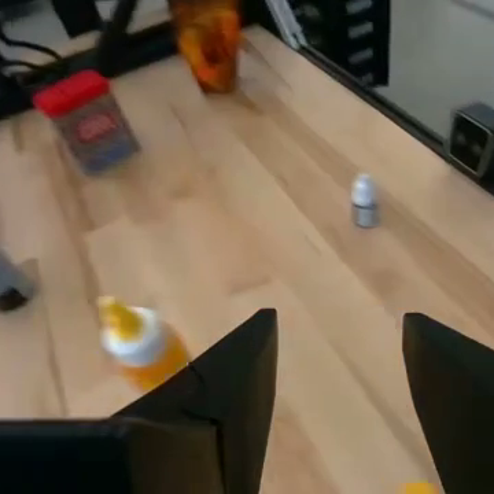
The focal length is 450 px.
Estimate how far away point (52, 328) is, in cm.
34.0
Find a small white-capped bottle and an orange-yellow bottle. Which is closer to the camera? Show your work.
Small white-capped bottle: pixel (365, 205), depth ≈ 34.7 cm
Orange-yellow bottle: pixel (146, 347), depth ≈ 21.2 cm
Depths: 21.2 < 34.7
Closer to the camera: orange-yellow bottle
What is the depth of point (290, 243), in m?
0.37
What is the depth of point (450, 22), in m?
2.28
